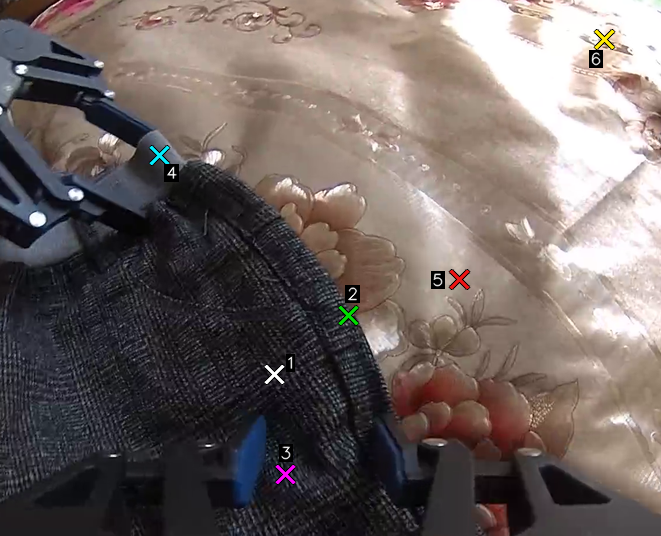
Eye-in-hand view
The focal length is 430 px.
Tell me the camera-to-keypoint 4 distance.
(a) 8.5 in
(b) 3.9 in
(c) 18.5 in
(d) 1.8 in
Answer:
a
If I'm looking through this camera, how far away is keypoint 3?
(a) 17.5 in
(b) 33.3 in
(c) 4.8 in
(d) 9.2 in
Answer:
c
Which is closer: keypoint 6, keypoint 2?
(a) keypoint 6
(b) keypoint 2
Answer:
b
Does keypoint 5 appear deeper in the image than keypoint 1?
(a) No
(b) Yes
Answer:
b
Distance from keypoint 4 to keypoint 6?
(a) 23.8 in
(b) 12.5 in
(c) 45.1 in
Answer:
b
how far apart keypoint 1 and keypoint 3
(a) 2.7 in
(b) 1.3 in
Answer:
b
